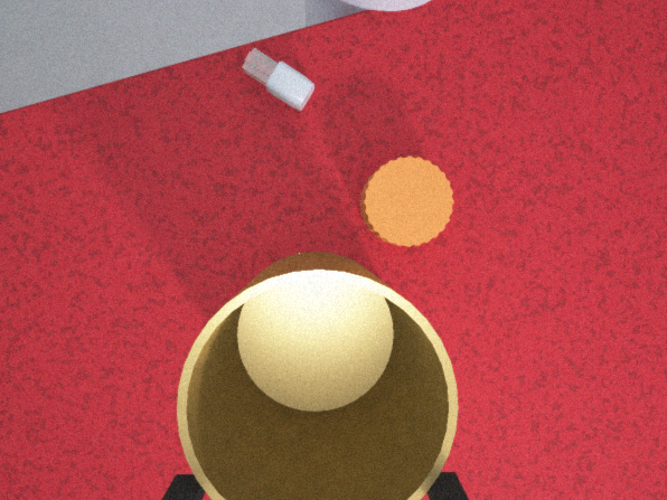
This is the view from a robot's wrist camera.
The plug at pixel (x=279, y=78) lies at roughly 22 centimetres from the camera.
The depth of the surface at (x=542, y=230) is 25 centimetres.
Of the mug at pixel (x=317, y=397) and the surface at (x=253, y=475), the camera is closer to the surface at (x=253, y=475).
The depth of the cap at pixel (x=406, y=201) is 22 centimetres.
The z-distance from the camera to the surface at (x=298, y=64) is 24 centimetres.
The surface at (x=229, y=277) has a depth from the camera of 24 centimetres.
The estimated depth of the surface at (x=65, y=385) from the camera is 24 centimetres.
